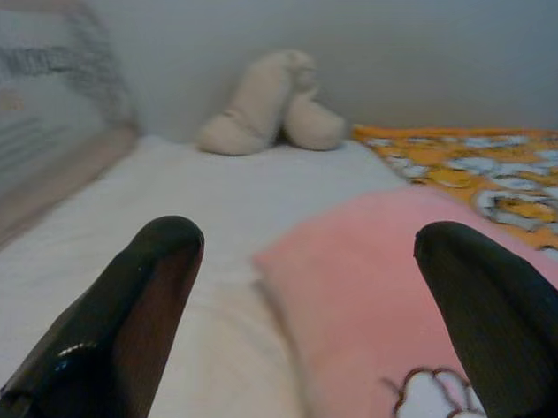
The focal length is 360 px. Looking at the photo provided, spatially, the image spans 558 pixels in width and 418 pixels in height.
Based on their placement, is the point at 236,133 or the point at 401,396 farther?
the point at 236,133

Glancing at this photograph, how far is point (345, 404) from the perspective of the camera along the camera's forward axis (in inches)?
9.17

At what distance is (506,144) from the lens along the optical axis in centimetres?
118.3

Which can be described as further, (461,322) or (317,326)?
(317,326)

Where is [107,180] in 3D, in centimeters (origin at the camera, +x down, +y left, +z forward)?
(-6.9, 41.8, 88.9)

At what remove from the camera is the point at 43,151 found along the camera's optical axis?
806mm

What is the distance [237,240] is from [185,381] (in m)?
0.291

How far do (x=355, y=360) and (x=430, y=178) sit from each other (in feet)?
2.408

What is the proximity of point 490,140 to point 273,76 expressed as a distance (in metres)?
0.769

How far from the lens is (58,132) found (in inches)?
33.94

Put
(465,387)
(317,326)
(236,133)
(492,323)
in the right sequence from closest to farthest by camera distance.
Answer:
1. (492,323)
2. (465,387)
3. (317,326)
4. (236,133)

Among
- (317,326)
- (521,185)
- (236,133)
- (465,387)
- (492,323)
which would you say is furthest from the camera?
(236,133)

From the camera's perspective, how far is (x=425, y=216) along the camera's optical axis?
1.094ft

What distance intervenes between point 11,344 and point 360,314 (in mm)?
389

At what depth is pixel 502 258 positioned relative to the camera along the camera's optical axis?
77mm

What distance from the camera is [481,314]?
0.249 ft

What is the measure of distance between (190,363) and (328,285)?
0.595 feet

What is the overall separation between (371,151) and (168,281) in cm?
111.3

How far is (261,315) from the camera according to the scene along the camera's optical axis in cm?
45.3

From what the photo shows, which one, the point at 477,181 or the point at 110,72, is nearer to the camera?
the point at 477,181

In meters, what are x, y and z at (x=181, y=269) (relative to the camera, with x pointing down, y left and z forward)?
(0.015, 0.024, 0.088)

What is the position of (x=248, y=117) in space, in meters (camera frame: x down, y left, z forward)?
(-0.277, 0.092, 1.111)

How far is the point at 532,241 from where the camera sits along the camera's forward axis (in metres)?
0.598
